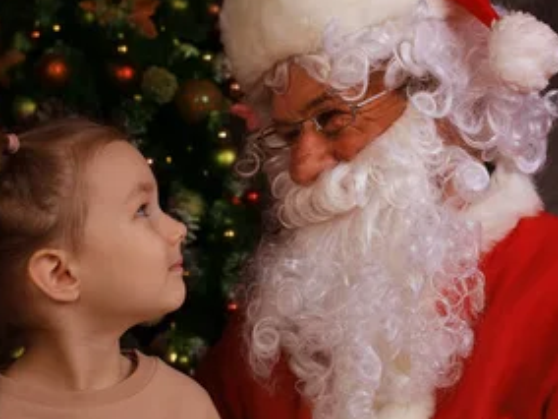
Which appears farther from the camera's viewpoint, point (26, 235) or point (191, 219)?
point (191, 219)

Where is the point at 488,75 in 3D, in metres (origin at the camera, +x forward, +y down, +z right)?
(2.32, -0.25, 0.39)

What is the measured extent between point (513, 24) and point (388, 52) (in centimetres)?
24

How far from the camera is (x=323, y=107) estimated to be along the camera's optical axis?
226 centimetres

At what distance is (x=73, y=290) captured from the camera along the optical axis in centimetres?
205

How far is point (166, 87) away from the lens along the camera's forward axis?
9.62 feet

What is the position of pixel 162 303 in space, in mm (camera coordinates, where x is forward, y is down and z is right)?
(2083, 156, -192)

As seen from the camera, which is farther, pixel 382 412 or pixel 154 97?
pixel 154 97

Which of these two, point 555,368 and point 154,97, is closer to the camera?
point 555,368

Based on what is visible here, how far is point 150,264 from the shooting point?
2.06 metres

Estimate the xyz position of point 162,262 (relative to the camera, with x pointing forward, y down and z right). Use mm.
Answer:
(2073, 87, -191)

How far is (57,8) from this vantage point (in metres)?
3.01

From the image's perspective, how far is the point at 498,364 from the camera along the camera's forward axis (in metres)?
2.08

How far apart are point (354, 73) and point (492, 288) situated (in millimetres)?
447

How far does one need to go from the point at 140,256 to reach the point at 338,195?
375 millimetres

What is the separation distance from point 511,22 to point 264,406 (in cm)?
84

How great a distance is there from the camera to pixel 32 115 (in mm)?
2936

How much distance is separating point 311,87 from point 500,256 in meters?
0.46

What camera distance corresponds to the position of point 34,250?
2.04m

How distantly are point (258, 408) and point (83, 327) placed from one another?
43 cm

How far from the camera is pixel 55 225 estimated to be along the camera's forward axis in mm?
2029
